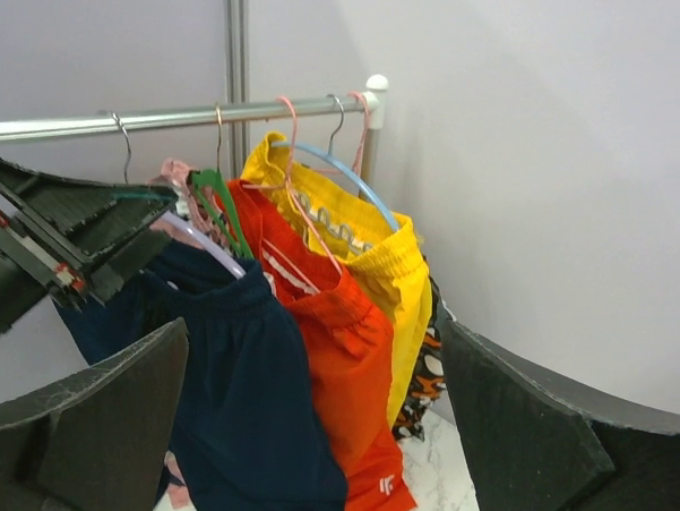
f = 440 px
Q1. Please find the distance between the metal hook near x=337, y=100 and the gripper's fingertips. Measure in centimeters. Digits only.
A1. 44.1

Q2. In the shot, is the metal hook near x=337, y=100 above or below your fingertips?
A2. above

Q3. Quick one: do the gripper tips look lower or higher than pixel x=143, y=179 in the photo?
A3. lower

